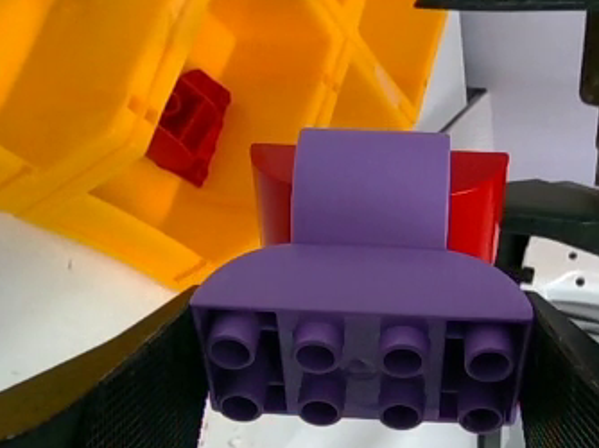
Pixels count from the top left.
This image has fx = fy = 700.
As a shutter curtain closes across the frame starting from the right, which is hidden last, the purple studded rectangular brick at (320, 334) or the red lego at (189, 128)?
the red lego
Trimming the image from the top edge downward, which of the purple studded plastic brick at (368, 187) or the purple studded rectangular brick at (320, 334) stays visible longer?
the purple studded rectangular brick
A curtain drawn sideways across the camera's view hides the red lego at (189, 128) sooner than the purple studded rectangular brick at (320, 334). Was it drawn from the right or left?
left
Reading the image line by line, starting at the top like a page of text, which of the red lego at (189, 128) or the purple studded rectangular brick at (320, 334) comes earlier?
the red lego
